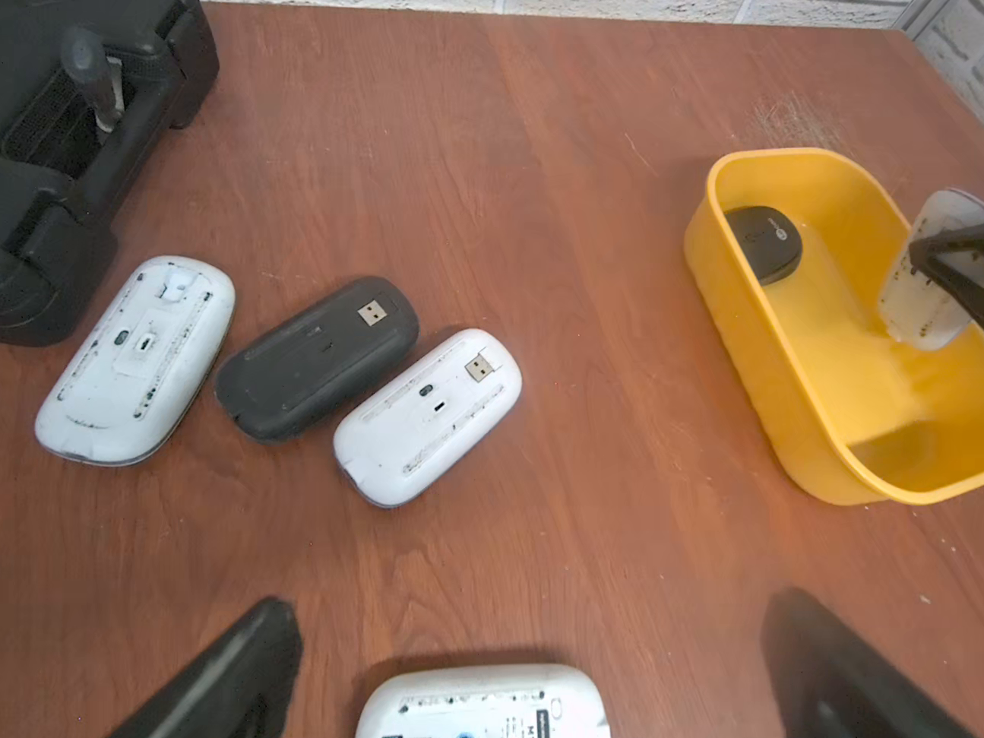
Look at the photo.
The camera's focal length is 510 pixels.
1. Along the approach direction, how far must the gripper still advance to reach the storage box at x=750, y=339, in centimetres? Round it.
23 centimetres forward.
2. If you want to line up with the white mouse at x=923, y=274, is it a left or a right move?
I'd say right.
3. How far is the white mouse at x=923, y=274 in front of your fingers, counting only the gripper's forward direction, in centimetres? Round it.
25 centimetres or so.
